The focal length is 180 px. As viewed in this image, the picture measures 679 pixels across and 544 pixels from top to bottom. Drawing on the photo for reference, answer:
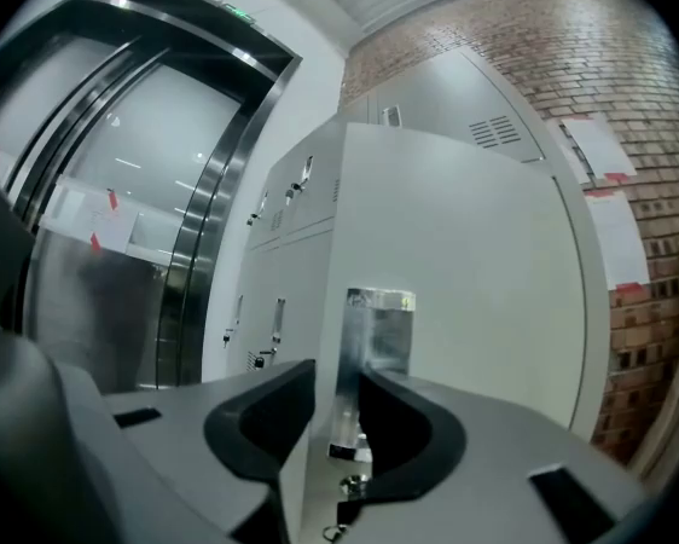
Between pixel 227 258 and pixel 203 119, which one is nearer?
pixel 227 258

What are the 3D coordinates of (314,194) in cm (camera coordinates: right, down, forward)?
(-6.4, -20.2, 44.8)

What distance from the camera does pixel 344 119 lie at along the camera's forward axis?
457mm

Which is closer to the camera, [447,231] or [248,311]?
[447,231]

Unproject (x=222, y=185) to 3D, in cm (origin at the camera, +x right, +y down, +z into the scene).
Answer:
(-49.9, -36.9, 65.7)

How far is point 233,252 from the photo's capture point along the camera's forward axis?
0.685 metres

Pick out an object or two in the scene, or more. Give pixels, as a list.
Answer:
- handle [377,323]

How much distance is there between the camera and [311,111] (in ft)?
3.709

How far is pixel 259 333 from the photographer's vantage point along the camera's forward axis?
1.546 feet

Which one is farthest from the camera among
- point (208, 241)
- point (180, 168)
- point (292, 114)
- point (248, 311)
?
point (292, 114)

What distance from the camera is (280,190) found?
61.2 cm

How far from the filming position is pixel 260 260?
574 mm

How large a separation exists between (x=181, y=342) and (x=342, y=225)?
749 millimetres

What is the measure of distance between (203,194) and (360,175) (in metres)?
1.018

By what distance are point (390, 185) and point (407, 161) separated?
1.10 inches

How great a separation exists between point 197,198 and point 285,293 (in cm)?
78.6

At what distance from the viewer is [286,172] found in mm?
624

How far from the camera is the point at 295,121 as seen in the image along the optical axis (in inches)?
39.42
